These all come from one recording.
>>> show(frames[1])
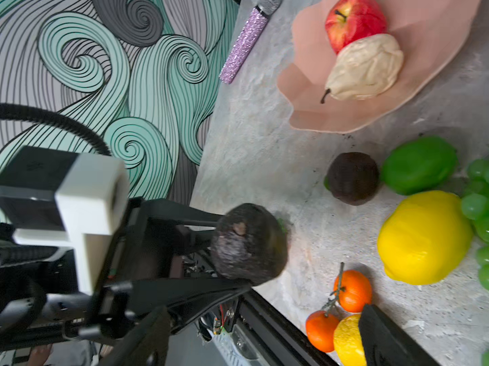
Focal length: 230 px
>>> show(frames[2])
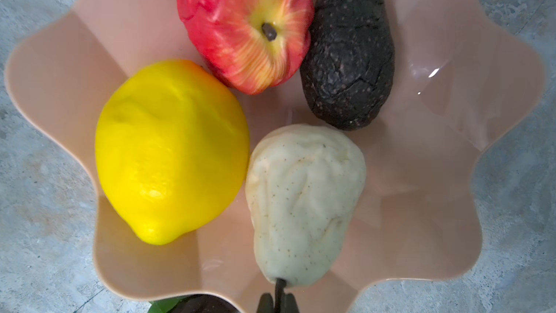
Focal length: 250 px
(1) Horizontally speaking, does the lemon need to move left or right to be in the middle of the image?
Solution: right
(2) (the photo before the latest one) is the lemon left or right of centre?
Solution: right
